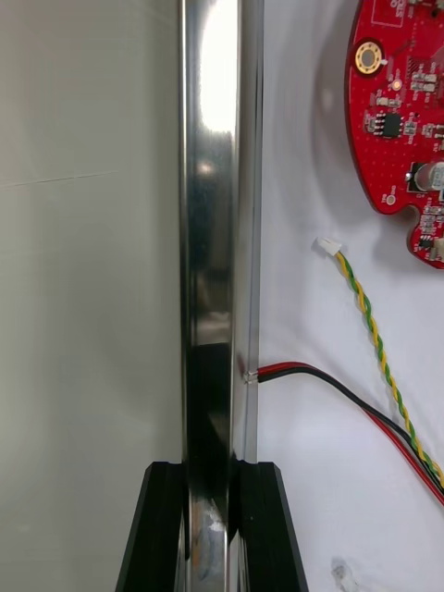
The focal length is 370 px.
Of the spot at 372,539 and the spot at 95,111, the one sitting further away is the spot at 372,539.
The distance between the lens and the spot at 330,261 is 10.4 centimeters.
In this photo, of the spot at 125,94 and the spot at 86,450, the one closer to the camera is the spot at 125,94.
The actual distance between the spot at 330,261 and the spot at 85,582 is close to 14.5 centimeters.
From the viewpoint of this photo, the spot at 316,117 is 9.4 centimeters away.
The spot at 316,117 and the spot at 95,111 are 5.7 centimeters apart.
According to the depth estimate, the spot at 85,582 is 13.4 centimeters from the camera.
